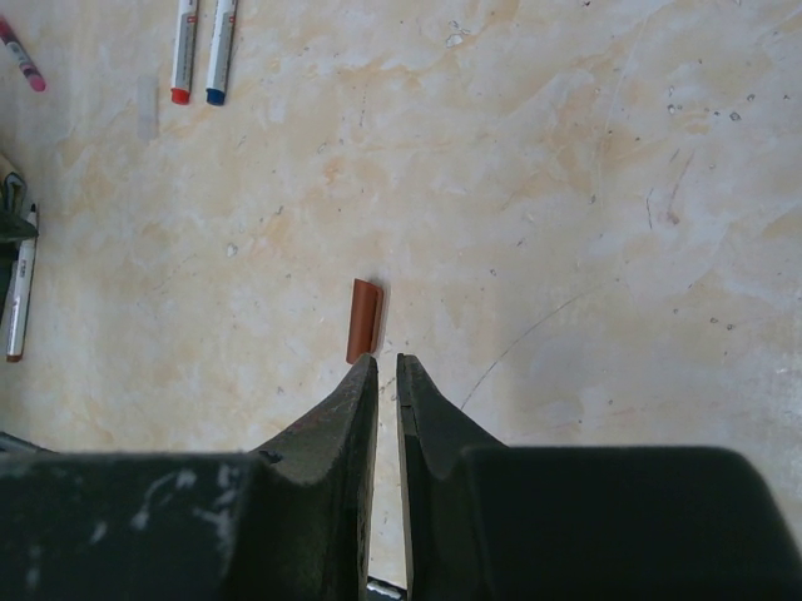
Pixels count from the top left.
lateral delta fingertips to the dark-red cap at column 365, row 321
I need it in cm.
left: 1.3cm
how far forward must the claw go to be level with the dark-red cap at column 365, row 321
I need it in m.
approximately 0.068m
